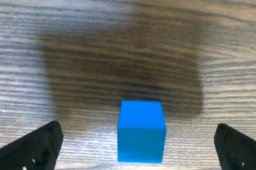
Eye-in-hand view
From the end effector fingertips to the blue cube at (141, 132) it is 1.6 cm.
